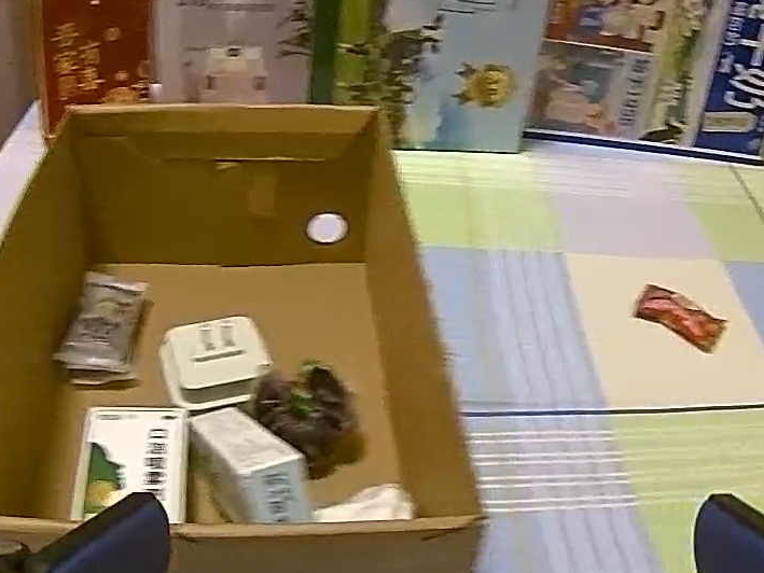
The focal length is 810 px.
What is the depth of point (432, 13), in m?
0.67
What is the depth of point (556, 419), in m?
0.50
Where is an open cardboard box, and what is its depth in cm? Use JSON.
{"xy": [195, 568], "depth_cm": 26.3}
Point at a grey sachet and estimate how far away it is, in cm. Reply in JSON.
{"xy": [103, 318], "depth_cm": 48.2}
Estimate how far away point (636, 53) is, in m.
0.75
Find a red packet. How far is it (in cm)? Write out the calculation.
Pixel: (680, 318)
Edges: (638, 295), (721, 338)
Apparent size = √((721 - 638)² + (338 - 295)²) = 93 px
Physical size ≈ 7.2 cm
Distance = focal length · physical size / apparent size = 810 · 7.2 / 93 = 62.7 cm
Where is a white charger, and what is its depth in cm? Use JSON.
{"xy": [214, 361], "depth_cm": 46.2}
